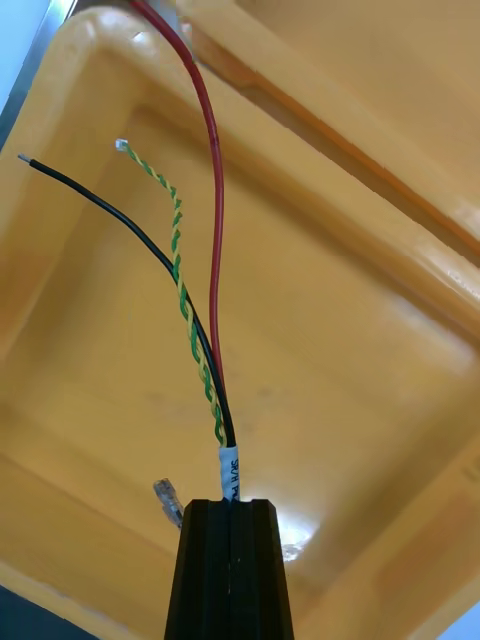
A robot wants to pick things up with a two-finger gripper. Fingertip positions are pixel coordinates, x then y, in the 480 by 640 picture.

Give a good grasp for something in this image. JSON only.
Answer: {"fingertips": [[121, 249], [237, 327]]}

